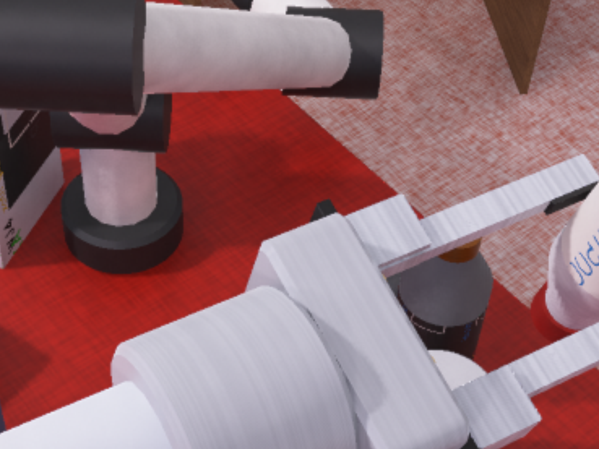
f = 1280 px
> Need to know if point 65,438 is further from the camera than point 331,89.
nope
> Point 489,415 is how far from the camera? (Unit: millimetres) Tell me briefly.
I'd estimate 446 mm.
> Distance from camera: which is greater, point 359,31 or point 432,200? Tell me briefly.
Farther: point 432,200
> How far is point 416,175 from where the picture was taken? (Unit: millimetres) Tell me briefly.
The camera is 2239 mm from point 416,175.
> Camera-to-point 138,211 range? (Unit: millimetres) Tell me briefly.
Its depth is about 885 mm.
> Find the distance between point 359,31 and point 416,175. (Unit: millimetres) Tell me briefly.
I'd say 1310 mm.
